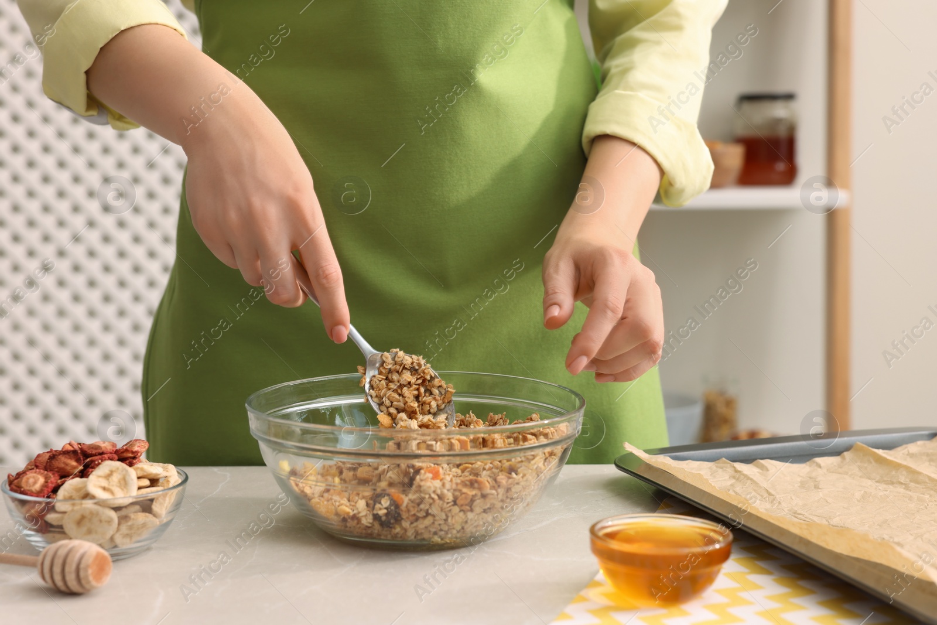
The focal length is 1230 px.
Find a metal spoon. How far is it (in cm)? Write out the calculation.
Position in the image: (363, 348)
Edge pixels: (290, 255), (448, 426)
Size in pixels = √((448 - 290)² + (426 - 255)²) = 233 px
Real size ≈ 15.3 cm
Depth = focal length · real size / size in pixels = 1230 · 15.3 / 233 = 80.8 cm
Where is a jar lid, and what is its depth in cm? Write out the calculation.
Position in the image: (768, 96)
Edge pixels: (738, 96), (796, 95)
Size in pixels = √((796 - 738)² + (96 - 95)²) = 58 px
Real size ≈ 7.7 cm
Depth = focal length · real size / size in pixels = 1230 · 7.7 / 58 = 163.3 cm
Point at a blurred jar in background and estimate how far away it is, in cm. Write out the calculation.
Position in the image: (766, 137)
Edge pixels: (765, 94), (769, 184)
Size in pixels = √((769 - 765)² + (184 - 94)²) = 90 px
Real size ≈ 12.4 cm
Depth = focal length · real size / size in pixels = 1230 · 12.4 / 90 = 169.5 cm
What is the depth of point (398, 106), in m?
0.921
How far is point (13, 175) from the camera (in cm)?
169.1
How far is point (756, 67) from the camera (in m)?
1.776
